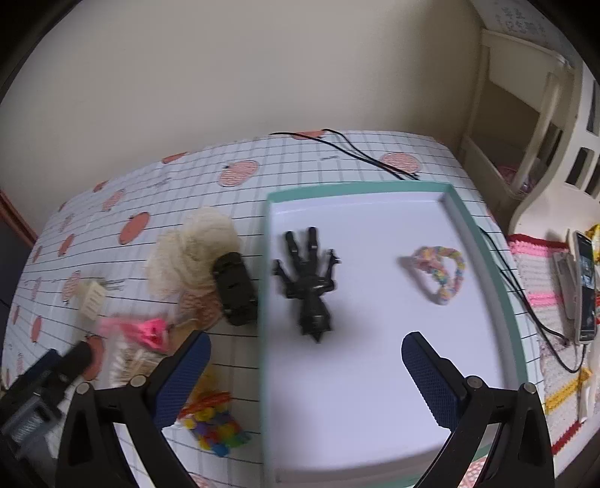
### What's the camera's distance to the tray at pixel [356, 393]?
~16.2cm

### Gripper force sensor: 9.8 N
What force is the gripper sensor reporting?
9.8 N

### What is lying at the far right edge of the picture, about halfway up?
It looks like a mobile phone.

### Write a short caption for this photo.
Tabletop with a tray and small items

### Could you work out the distance between the surface at [167, 240] and the tray at pixel [356, 393]?
~23.2cm

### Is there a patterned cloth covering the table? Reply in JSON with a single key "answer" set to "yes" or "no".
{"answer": "yes"}

### Next: the surface at [174, 250] or the surface at [440, 413], which is closer to the camera?
the surface at [440, 413]

### Of the two, the surface at [216, 76] and the surface at [363, 320], which one is farther back?
the surface at [216, 76]

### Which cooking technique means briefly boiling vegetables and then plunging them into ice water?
Blanching

